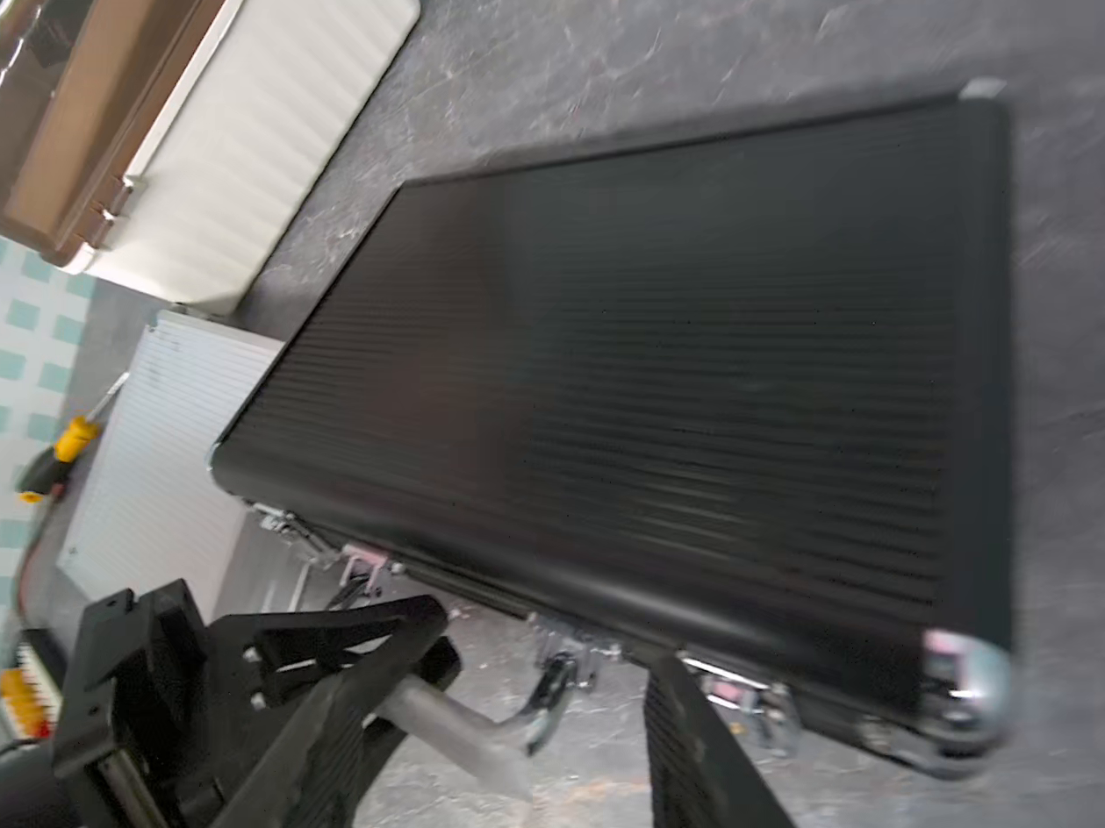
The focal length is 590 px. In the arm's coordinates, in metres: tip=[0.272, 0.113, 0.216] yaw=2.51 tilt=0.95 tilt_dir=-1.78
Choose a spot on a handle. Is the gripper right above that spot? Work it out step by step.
Handle: pixel (551, 690)
Going straight down, the gripper lands at: (726, 670)
Gap right in the image ≈ -0.028 m
Gap up in the image ≈ -0.002 m
Image right, in the arm's axes = (cos(yaw), sin(yaw)) = (cos(2.51), sin(2.51)) = (-0.807, 0.590)
Image up, in the arm's axes = (-sin(yaw), cos(yaw)) = (-0.590, -0.807)
Move = gap right × image right + gap up × image up = -0.028 × (-0.807, 0.590) + (-0.002) × (-0.590, -0.807) = (0.024, -0.015) m
Target = tip + move = (0.272, 0.113) + (0.024, -0.015) = (0.296, 0.098) m
Length of the move = √(0.024² + (-0.015)²) = 0.028 m
Lined up (within 0.02 m)? 0.028 ≥ 0.02, so no
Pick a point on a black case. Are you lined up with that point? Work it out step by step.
Black case: pixel (645, 390)
Going straight down, the gripper lands at: (726, 670)
Gap right in the image ≈ 0.004 m
Gap up in the image ≈ 0.084 m
Image right, in the arm's axes = (cos(yaw), sin(yaw)) = (cos(2.51), sin(2.51)) = (-0.807, 0.590)
Image up, in the arm's axes = (-sin(yaw), cos(yaw)) = (-0.590, -0.807)
Move = gap right × image right + gap up × image up = 0.004 × (-0.807, 0.590) + 0.084 × (-0.590, -0.807) = (-0.053, -0.065) m
Target = tip + move = (0.272, 0.113) + (-0.053, -0.065) = (0.219, 0.048) m
Length of the move = √((-0.053)² + (-0.065)²) = 0.084 m
Lined up (within 0.02 m)? 0.084 ≥ 0.02, so no
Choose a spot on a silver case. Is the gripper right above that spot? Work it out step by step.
Silver case: pixel (153, 471)
Going straight down, the gripper lands at: (726, 670)
Gap right in the image ≈ -0.370 m
Gap up in the image ≈ 0.112 m
Image right, in the arm's axes = (cos(yaw), sin(yaw)) = (cos(2.51), sin(2.51)) = (-0.807, 0.590)
Image up, in the arm's axes = (-sin(yaw), cos(yaw)) = (-0.590, -0.807)
Move = gap right × image right + gap up × image up = -0.370 × (-0.807, 0.590) + 0.112 × (-0.590, -0.807) = (0.233, -0.309) m
Target = tip + move = (0.272, 0.113) + (0.233, -0.309) = (0.505, -0.196) m
Length of the move = √(0.233² + (-0.309)²) = 0.387 m
Lined up (within 0.02 m)? 0.387 ≥ 0.02, so no
